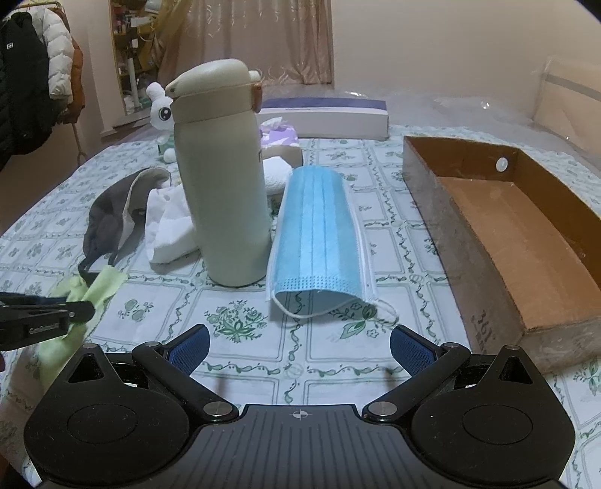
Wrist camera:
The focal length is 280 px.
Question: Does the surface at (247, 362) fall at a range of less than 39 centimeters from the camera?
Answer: Yes.

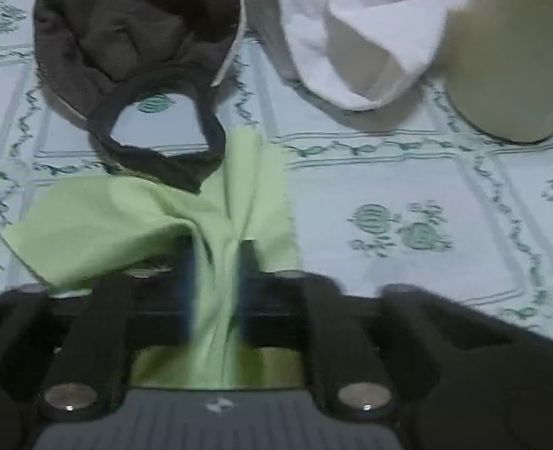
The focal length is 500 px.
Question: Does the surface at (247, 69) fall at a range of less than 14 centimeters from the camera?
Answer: No.

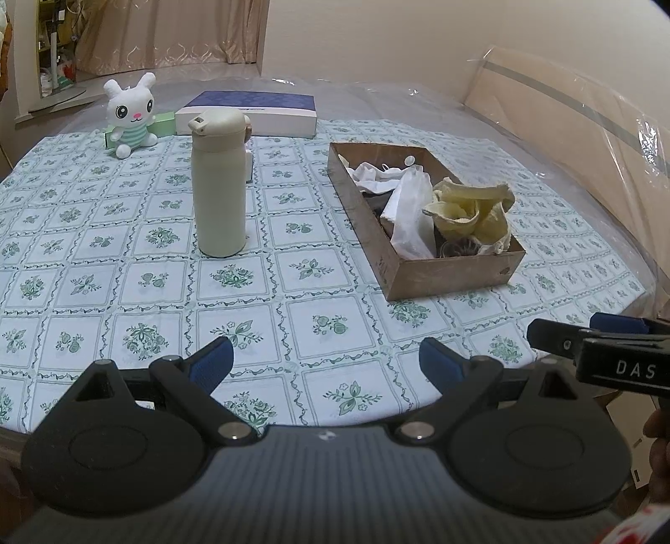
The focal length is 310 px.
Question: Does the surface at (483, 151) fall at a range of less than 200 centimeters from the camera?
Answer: Yes.

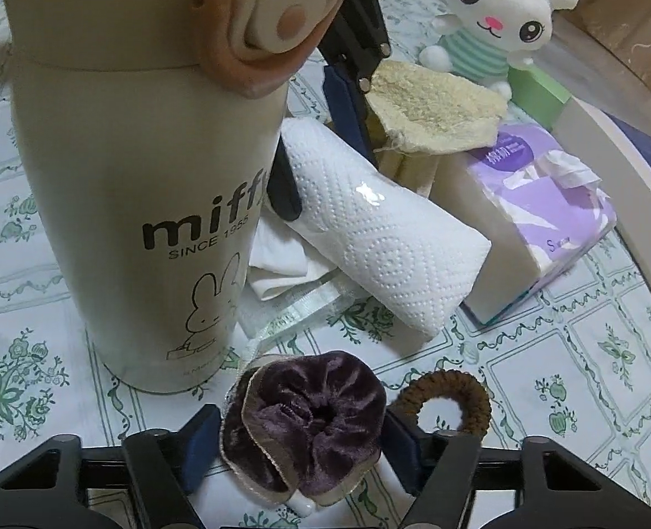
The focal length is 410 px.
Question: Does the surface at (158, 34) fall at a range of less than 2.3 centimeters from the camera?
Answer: No.

